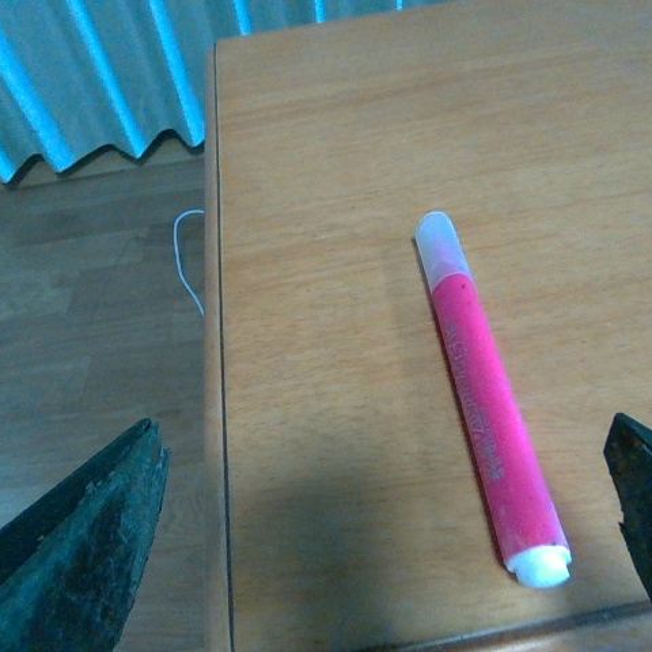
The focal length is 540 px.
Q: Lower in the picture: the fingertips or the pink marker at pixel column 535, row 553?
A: In the picture, the pink marker at pixel column 535, row 553 appears lower than the fingertips.
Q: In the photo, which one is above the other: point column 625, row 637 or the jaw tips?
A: The jaw tips appear above point column 625, row 637 in the photo.
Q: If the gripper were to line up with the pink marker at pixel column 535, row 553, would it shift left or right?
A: Right, no doubt.
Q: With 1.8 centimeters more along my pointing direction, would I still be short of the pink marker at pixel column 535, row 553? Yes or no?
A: No.
